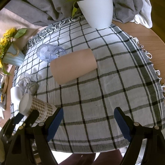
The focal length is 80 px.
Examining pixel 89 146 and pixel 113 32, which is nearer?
pixel 89 146

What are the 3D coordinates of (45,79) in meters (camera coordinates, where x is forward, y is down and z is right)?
(0.266, -0.012, -0.137)

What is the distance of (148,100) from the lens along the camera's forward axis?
139 mm

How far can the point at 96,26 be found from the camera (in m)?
0.272

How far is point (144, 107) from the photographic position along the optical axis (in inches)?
5.40

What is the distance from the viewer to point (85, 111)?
184mm

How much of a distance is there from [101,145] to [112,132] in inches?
1.79

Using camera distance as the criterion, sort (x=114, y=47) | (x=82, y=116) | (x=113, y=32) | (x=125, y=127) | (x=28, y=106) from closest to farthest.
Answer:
(x=125, y=127) → (x=28, y=106) → (x=82, y=116) → (x=114, y=47) → (x=113, y=32)

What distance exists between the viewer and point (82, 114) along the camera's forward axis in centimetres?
18.4

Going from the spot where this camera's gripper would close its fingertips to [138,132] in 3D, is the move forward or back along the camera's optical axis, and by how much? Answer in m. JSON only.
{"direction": "back", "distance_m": 0.078}

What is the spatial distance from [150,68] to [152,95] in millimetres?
80

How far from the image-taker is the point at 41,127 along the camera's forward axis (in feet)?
0.210

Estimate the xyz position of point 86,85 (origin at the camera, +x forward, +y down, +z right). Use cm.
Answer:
(20.7, 0.7, 1.0)

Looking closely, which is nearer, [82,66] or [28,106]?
[28,106]

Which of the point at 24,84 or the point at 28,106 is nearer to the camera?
the point at 28,106

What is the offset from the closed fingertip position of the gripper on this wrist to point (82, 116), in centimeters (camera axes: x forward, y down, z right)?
(5.5, 4.1, -1.2)

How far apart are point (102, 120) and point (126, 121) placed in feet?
0.348

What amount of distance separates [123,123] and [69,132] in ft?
0.523

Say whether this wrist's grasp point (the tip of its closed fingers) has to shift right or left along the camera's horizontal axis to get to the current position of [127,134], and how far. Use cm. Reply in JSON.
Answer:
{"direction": "right", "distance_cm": 3.4}

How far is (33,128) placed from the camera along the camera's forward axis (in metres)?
0.065

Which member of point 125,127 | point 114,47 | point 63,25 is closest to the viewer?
point 125,127

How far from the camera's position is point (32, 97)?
15.1cm

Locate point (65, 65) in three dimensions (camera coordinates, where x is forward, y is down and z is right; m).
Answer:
(0.173, -0.039, -0.040)

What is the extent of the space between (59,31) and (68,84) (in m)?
0.357

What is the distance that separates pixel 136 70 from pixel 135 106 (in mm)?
97

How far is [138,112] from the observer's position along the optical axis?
0.458ft

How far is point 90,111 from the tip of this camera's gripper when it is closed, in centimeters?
6.0
